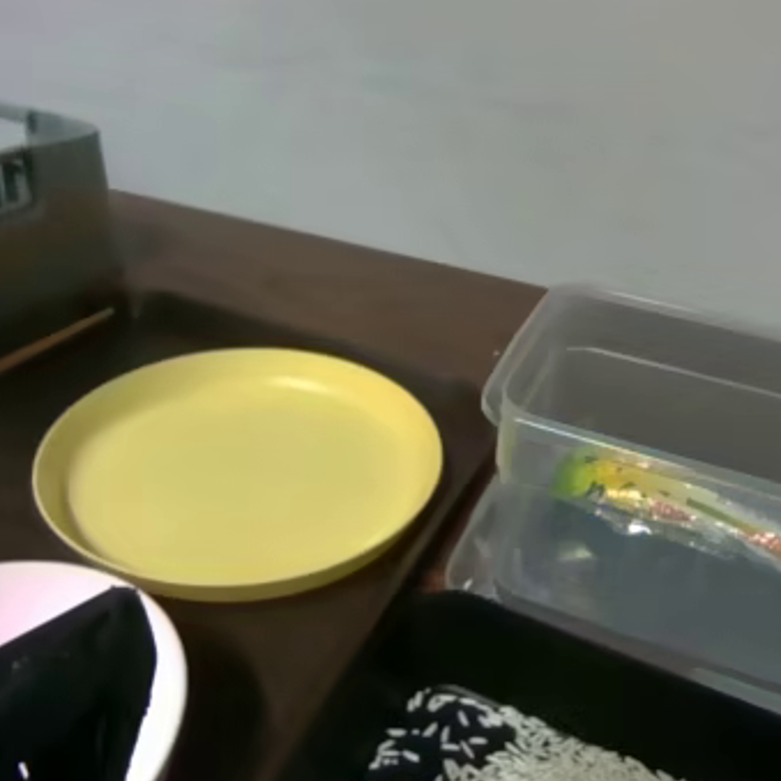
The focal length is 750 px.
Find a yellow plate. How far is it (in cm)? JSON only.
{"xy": [238, 473], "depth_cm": 36.9}
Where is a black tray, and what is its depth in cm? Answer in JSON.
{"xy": [457, 643], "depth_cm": 28.5}
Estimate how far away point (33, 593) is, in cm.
24.6
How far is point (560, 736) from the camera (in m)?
0.271
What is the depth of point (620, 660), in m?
0.269
